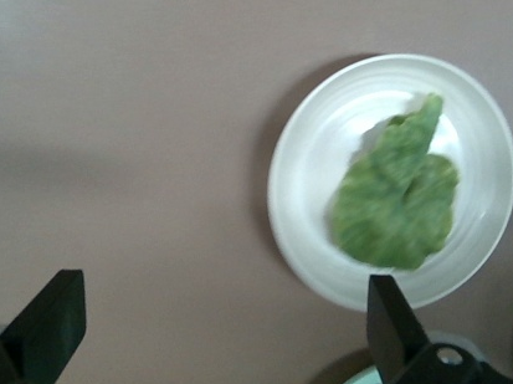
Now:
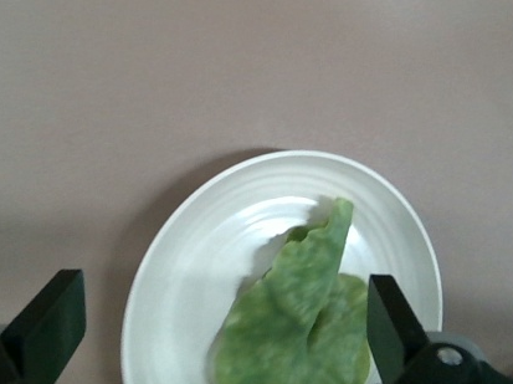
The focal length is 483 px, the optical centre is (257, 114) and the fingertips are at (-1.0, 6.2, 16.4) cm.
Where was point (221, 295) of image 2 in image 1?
[337, 163]
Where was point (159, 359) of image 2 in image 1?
[293, 206]
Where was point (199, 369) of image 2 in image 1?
[321, 214]
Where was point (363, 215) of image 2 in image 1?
[451, 108]
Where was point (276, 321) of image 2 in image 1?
[379, 184]
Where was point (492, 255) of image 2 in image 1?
out of view
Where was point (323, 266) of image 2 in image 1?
[417, 145]
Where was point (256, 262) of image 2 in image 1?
[364, 141]
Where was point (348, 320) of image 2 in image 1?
[436, 188]
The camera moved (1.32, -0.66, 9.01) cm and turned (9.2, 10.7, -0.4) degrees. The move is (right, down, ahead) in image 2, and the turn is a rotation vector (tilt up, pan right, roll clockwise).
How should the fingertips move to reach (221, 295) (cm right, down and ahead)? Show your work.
Same point in image 1: (337, 163)
Lens distortion: small
Corrected for the turn = (337, 163) rotated by (-9.2, -10.7, 0.4) degrees = (246, 243)
Disparity in y = 243 − 295 = -52 px
Pixels from centre = 243 − 114 = 129 px
Depth = (focal length × move down − pixels from centre × move ahead) / disparity = (483 × (-0.66) − 129 × 9.01) / (-52) = (-318.78 − 1162.29) / (-52) = -1481.07 / (-52) = 28.5 cm
Right of the camera = (x − centre x) × depth / focal length = (221 − 257) × 28.5 / 483 = -2.1 cm
Down from the camera = (y − centre y) × depth / focal length = (295 − 114) × 28.5 / 483 = 10.7 cm
Offset = (right, down, depth) − fingertips = (-2.1, 10.7, 28.5) − (-1.0, 6.2, 16.4) = (-1.1, 4.5, 12.1) cm
Would closing now pinch that exact spot? no
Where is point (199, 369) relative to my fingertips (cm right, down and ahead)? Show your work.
Same point in image 1: (321, 214)
Lens distortion: small
Corrected for the turn = (321, 214) rotated by (-9.2, -10.7, 0.4) degrees = (230, 298)
Disparity in y = 298 − 369 = -71 px
Pixels from centre = 298 − 114 = 184 px
Depth = (focal length × move down − pixels from centre × move ahead) / disparity = (483 × (-0.66) − 184 × 9.01) / (-71) = (-318.78 − 1657.84) / (-71) = -1976.62 / (-71) = 27.8 cm
Right of the camera ≈ -3.4 cm
Down from the camera ≈ 14.8 cm
Offset = (right, down, depth) − fingertips = (-3.4, 14.8, 27.8) − (-1.0, 6.2, 16.4) = (-2.4, 8.6, 11.4) cm
Would closing now pinch that exact spot? no
